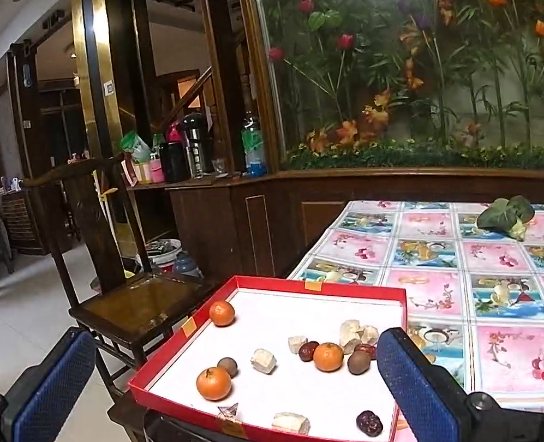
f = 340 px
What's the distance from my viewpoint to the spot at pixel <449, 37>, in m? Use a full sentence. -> The spot at pixel <449, 37> is at a depth of 1.262 metres.
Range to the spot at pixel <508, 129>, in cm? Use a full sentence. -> The range from the camera to the spot at pixel <508, 129> is 130.0 centimetres.
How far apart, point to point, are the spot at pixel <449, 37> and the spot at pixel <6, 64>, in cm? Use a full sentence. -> A string stretched from the spot at pixel <449, 37> to the spot at pixel <6, 64> would measure 417.2 centimetres.
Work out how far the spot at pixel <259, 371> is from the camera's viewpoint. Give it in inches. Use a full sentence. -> The camera is separated from the spot at pixel <259, 371> by 13.5 inches.
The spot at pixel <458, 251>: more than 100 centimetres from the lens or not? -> No
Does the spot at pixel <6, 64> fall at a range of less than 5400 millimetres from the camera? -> Yes
